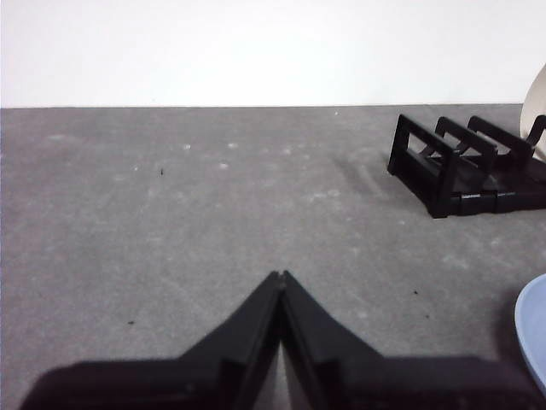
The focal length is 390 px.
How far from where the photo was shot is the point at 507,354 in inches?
10.40

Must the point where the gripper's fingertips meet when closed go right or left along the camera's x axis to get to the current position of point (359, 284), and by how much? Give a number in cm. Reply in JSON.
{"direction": "right", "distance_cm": 6.5}

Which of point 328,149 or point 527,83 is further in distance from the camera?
point 527,83

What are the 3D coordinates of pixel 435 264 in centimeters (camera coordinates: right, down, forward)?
(13.9, 5.2, 34.6)

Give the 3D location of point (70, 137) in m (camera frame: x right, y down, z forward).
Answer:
(-0.301, -0.097, 0.562)

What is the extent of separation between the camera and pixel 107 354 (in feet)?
0.822

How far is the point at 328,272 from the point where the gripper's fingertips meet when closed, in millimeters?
212

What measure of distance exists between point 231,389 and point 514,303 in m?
0.315

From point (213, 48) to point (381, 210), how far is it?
0.445m

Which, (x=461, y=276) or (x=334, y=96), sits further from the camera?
(x=334, y=96)

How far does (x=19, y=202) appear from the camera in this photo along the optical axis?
0.404 meters

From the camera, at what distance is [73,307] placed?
283mm

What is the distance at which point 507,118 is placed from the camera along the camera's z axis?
28.78 inches

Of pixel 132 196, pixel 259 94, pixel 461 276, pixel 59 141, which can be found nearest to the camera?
pixel 461 276

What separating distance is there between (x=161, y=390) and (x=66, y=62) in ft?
2.446

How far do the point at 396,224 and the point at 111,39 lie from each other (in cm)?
55.7

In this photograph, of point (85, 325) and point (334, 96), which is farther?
point (334, 96)

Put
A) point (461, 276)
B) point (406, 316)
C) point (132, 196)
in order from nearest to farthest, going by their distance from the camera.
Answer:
point (406, 316), point (461, 276), point (132, 196)

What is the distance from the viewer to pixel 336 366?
2.25 inches

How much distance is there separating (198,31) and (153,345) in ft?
1.857

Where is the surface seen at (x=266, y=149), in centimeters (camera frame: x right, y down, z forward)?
(-1.8, -8.0, 55.9)

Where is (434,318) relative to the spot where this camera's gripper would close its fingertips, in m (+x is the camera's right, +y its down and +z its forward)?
(0.115, 0.055, 0.168)

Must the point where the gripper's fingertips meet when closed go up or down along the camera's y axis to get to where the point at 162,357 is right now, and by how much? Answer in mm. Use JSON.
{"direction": "down", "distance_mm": 68}

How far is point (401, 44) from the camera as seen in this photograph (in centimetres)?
73.0

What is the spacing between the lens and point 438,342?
0.271m

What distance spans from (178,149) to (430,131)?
1.072 ft

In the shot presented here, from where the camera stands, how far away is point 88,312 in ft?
0.921
